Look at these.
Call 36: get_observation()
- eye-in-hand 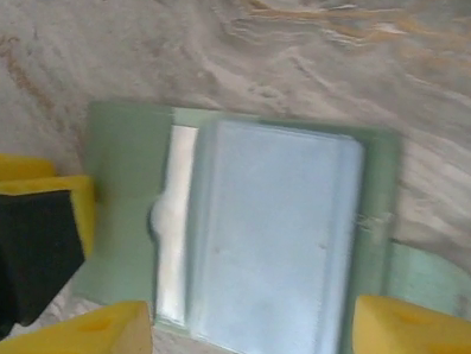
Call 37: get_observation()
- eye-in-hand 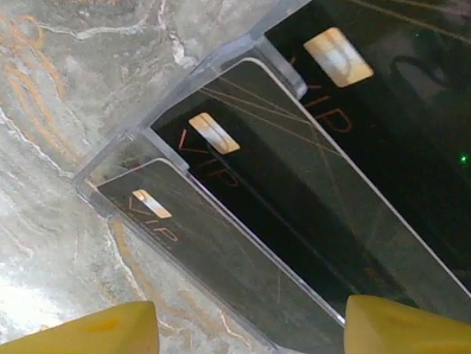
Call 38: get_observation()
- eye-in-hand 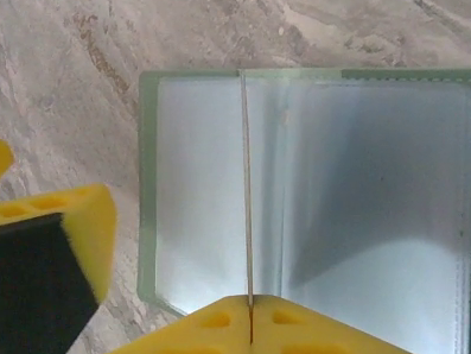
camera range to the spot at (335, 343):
0.073 meters
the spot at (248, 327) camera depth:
0.079 meters
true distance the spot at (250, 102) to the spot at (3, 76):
0.265 meters
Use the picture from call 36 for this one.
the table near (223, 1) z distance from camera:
0.200 meters
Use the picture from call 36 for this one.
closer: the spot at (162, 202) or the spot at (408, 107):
the spot at (408, 107)
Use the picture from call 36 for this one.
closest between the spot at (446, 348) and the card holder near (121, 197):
the spot at (446, 348)
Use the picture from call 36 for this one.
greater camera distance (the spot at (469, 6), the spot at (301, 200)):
the spot at (301, 200)
